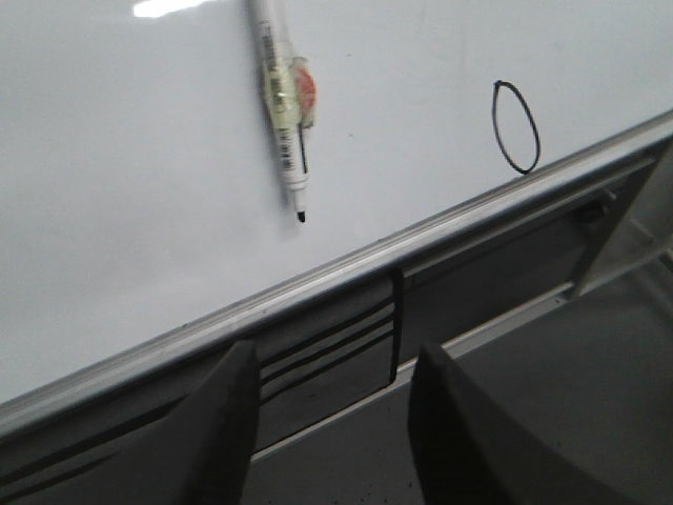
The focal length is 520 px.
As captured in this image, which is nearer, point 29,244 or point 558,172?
point 29,244

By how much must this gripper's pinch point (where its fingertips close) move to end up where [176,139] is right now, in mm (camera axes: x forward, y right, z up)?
(164, -86, 83)

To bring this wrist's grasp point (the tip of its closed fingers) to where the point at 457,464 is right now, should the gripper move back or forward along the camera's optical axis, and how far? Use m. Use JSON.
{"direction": "back", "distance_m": 0.034}

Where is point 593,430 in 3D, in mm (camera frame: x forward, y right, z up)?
(1043, 511, -397)

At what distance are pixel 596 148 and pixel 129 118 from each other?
0.319 m

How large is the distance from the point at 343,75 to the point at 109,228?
15.6 centimetres

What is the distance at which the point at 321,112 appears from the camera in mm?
304

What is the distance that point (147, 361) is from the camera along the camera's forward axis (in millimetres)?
314

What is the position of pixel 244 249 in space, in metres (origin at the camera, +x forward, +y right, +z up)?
(0.316, -0.057, -0.011)

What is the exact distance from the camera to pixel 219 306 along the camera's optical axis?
32.4cm

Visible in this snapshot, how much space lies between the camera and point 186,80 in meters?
0.272

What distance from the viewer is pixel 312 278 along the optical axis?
339 mm

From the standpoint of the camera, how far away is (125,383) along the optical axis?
312mm

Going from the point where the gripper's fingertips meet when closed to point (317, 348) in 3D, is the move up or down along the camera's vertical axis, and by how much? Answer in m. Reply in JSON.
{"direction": "down", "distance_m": 0.076}

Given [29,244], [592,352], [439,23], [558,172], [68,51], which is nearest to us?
[68,51]

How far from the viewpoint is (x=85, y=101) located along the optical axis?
260 millimetres

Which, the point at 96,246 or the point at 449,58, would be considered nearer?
the point at 96,246

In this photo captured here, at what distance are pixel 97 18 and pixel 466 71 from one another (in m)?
0.210

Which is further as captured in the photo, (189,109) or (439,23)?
(439,23)

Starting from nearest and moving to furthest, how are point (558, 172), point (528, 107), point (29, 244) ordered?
point (29, 244) → point (528, 107) → point (558, 172)

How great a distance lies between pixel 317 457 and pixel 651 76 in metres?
0.914

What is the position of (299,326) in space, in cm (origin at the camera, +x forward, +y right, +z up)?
(44.4, -3.3, -8.2)

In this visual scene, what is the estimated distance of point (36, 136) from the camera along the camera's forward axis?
25.8 cm

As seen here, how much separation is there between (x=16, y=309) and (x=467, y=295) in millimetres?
1041

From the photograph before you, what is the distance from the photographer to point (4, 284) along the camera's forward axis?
27.6 centimetres

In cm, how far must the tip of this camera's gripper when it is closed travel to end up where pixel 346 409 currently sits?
59.0

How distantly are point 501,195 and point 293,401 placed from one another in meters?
0.326
